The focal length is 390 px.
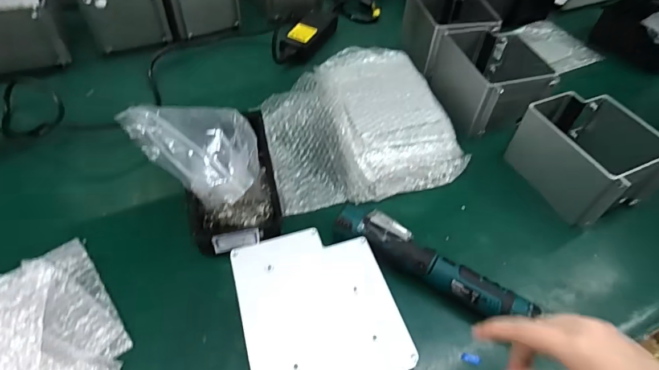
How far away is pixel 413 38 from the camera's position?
2.406 feet

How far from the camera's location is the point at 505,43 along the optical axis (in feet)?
2.123

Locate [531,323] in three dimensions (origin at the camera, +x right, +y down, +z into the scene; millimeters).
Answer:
(142, 98, 271)

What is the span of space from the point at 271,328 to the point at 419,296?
0.604ft

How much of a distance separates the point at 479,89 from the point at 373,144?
0.197m

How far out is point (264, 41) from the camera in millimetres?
752

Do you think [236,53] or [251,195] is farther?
[236,53]

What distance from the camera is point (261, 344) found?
1.060 feet

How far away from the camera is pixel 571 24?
86.5cm

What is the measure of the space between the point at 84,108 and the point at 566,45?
2.952 feet

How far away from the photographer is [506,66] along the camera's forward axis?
67.2 centimetres

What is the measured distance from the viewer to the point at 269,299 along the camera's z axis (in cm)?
34.7

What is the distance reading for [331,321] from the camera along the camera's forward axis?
0.335m

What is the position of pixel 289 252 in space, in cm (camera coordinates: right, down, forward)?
(-3.8, 6.4, 37.6)

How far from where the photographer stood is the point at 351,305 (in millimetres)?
344

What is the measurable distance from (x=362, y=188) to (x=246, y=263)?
208mm

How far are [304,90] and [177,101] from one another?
0.273 meters

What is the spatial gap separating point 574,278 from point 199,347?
0.453 meters

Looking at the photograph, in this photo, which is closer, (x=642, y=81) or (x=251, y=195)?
(x=251, y=195)

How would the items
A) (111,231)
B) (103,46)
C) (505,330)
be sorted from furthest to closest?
(103,46) → (111,231) → (505,330)

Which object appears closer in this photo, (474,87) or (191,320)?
(191,320)

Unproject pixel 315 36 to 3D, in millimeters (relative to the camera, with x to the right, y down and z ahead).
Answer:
(-26, -283, 740)

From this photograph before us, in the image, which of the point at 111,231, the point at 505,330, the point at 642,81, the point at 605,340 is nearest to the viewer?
the point at 605,340
